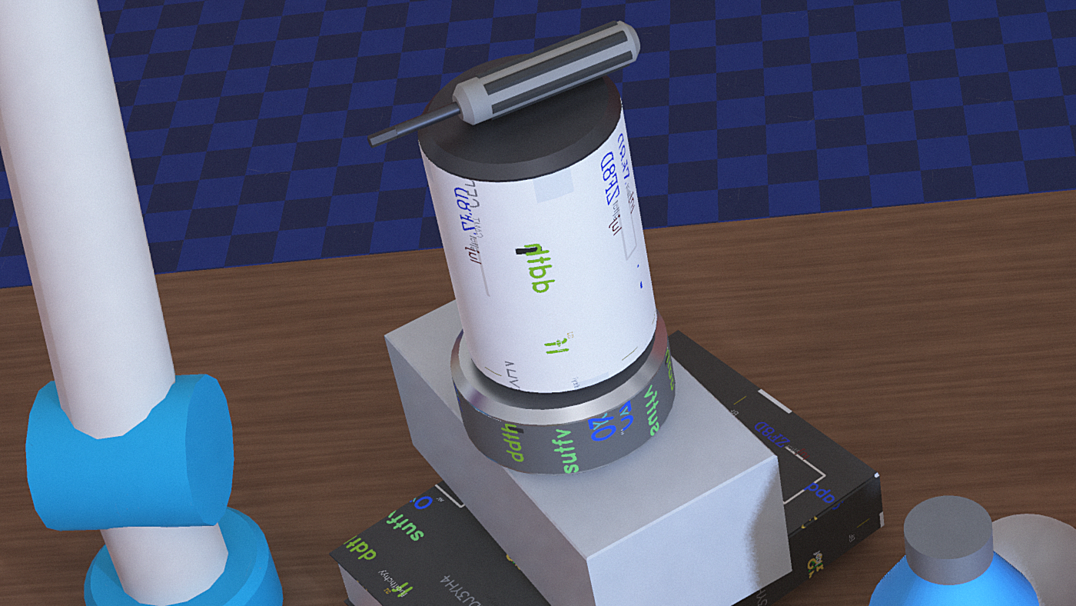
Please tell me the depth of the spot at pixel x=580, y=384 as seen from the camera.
889 mm
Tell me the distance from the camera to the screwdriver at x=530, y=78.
841 mm
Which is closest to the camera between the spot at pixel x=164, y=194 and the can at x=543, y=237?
the can at x=543, y=237
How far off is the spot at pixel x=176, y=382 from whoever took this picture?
955 mm
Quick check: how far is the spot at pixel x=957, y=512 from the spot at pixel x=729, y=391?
222 mm
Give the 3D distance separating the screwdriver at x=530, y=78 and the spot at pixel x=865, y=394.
304 mm
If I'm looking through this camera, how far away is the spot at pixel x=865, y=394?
1076 mm
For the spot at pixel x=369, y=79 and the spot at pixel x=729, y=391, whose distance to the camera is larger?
the spot at pixel x=369, y=79
